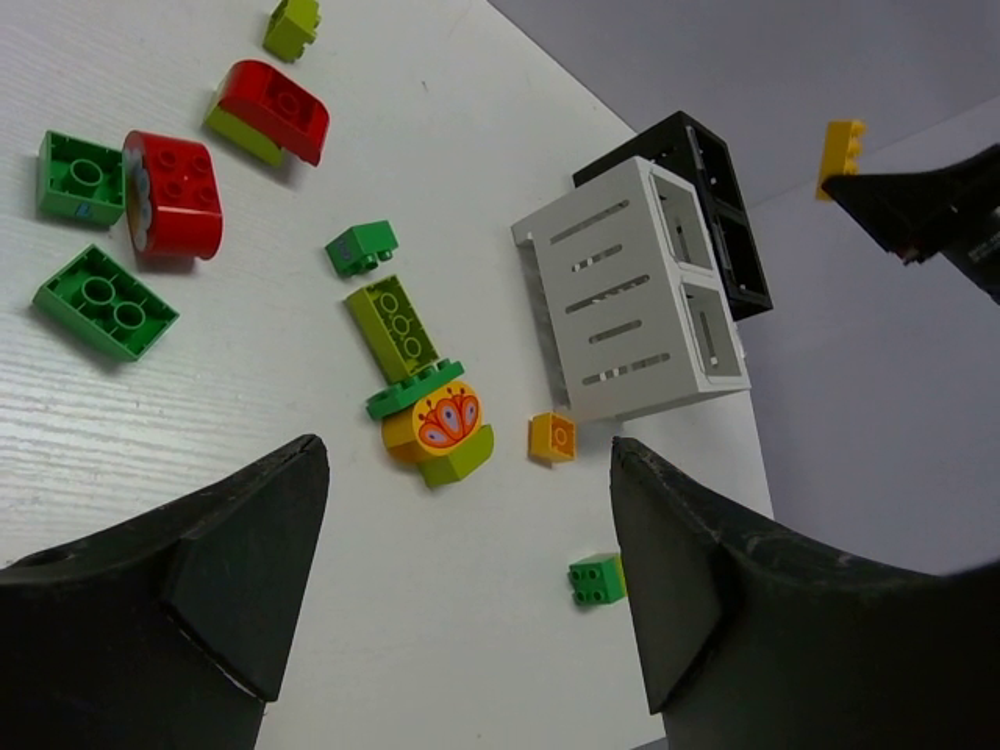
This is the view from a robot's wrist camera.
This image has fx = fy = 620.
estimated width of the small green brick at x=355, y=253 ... 0.027 m
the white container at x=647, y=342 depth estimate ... 0.465 m
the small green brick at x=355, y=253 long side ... 0.043 m
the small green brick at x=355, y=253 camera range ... 0.382 m
